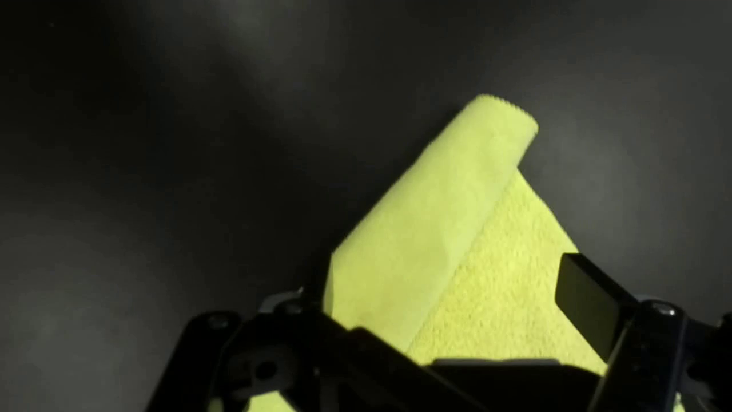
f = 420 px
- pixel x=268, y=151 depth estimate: 0.230 meters
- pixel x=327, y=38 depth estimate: 0.228 meters
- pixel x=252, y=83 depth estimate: 0.227 meters
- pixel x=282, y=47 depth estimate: 0.226 meters
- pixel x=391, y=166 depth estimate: 0.235 meters
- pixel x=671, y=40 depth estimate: 0.239 meters
